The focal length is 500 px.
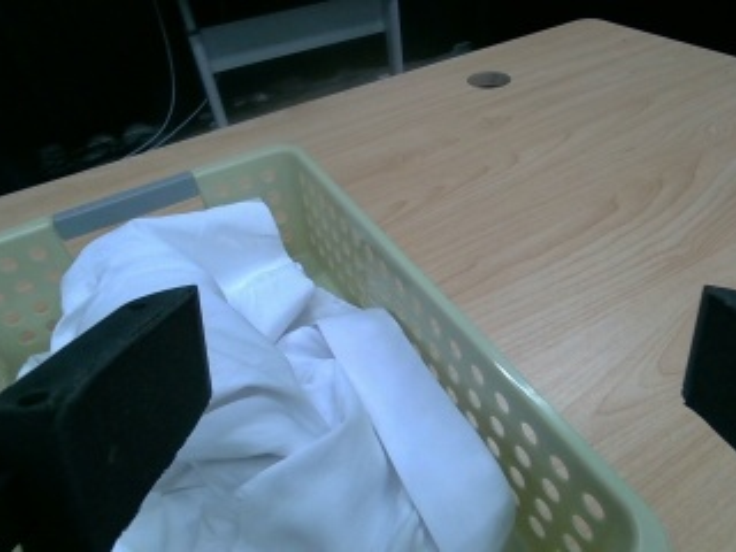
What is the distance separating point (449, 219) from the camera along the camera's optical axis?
0.38 meters

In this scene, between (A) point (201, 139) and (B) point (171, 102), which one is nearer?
(A) point (201, 139)

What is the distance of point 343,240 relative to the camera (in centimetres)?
28.4

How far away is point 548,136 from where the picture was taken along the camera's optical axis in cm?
45.7

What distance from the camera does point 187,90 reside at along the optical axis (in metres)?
1.89

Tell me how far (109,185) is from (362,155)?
0.23 m

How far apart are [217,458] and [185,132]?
6.619 feet

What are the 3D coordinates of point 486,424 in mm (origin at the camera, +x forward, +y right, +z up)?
(199, 48, -60)

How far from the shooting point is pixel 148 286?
0.770 feet

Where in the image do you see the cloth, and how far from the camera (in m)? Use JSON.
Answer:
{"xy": [288, 403], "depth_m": 0.192}

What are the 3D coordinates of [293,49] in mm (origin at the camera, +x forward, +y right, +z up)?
(1749, -258, 788)

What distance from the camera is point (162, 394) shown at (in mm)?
79

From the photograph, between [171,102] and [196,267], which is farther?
[171,102]

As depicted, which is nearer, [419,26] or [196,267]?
[196,267]

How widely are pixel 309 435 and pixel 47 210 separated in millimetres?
385

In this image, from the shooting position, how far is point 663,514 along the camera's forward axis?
209 mm

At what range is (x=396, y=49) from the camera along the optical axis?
193.0cm

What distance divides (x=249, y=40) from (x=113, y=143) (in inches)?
27.39
